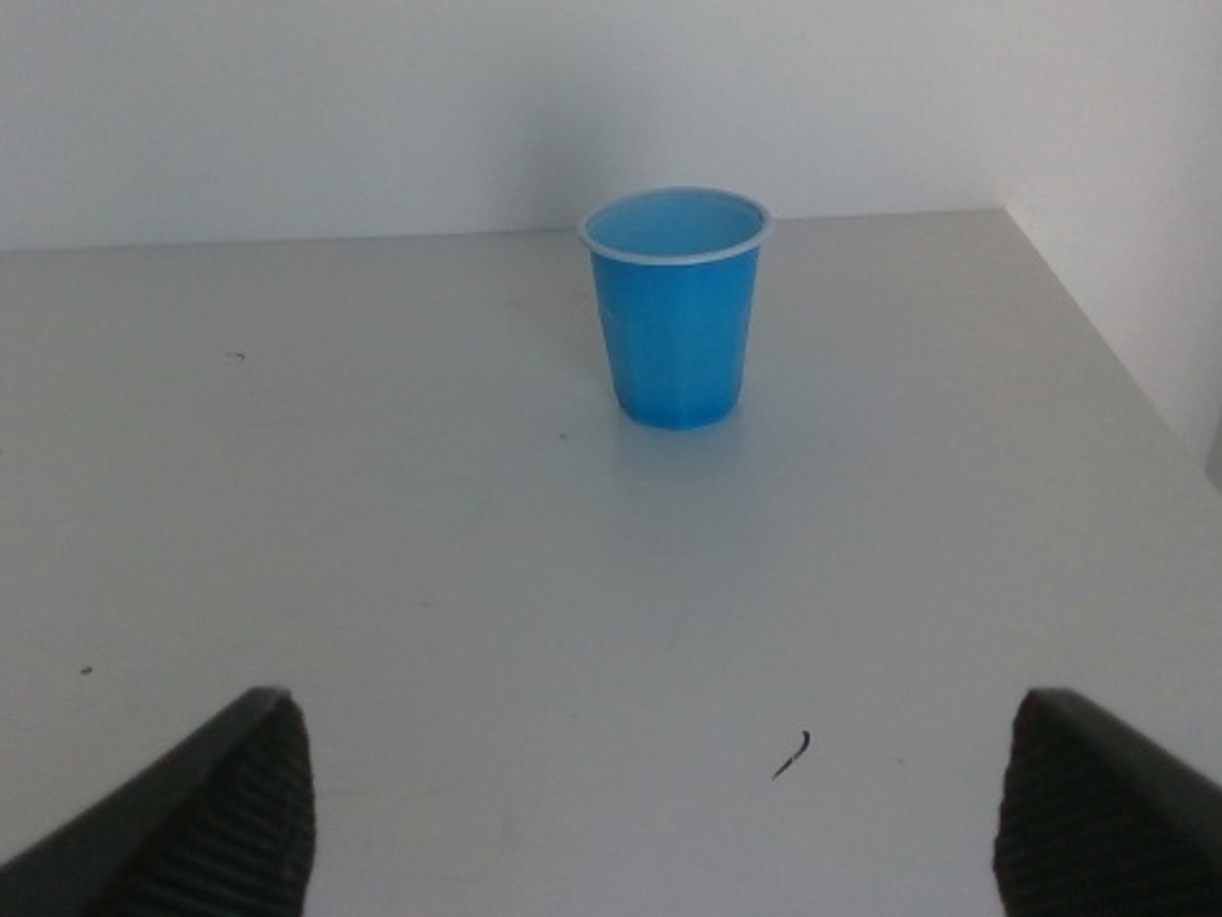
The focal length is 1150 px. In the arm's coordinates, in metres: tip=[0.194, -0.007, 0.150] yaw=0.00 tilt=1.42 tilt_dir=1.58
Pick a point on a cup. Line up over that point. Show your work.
Cup: at (675, 304)
Where the gripper would land: below the picture
Offset right in the picture ≈ 0.015 m
Offset up in the picture ≈ 0.295 m
Picture right, in the arm's axes = (cos(yaw), sin(yaw)) = (cos(0.00), sin(0.00)) = (1.000, 0.000)
Picture up, in the arm's axes = (-sin(yaw), cos(yaw)) = (0.000, 1.000)
Move = offset right · picture right + offset up · picture up = 0.015 · (1.000, 0.000) + 0.295 · (0.000, 1.000) = (0.015, 0.295) m
Goal = tip + move = (0.194, -0.007) + (0.015, 0.295) = (0.209, 0.288) m
Distance to move = √(0.015² + 0.295²) = 0.295 m
Lined up before moving (within 0.02 m)? 0.295 ≥ 0.02, so no
